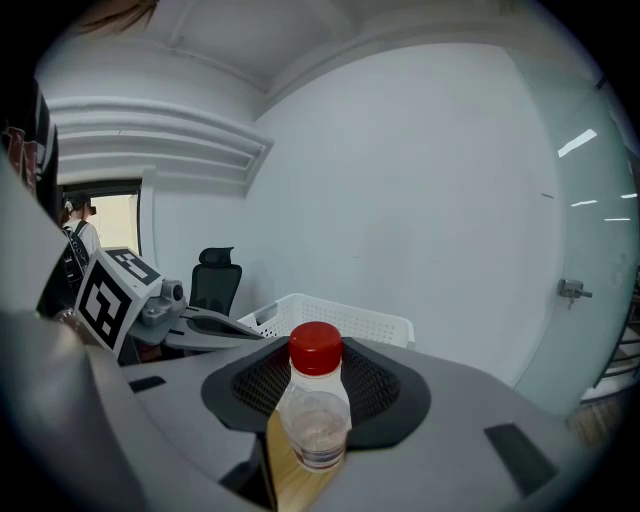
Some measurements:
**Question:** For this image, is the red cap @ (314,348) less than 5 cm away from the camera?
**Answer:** no

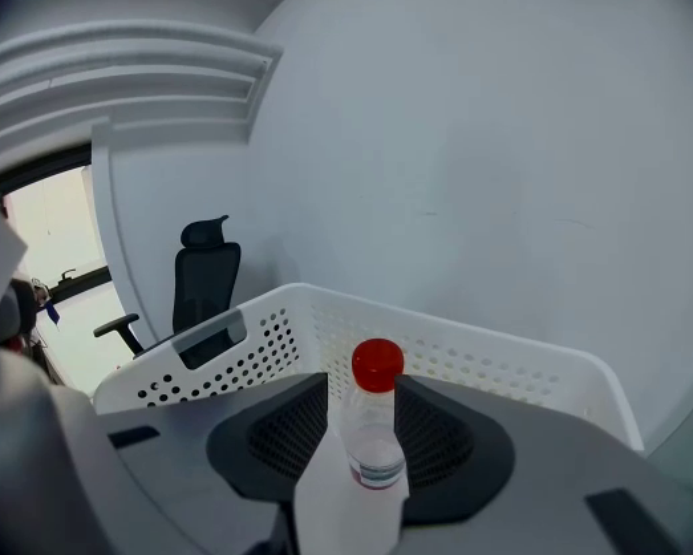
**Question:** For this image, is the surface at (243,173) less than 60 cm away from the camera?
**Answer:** no

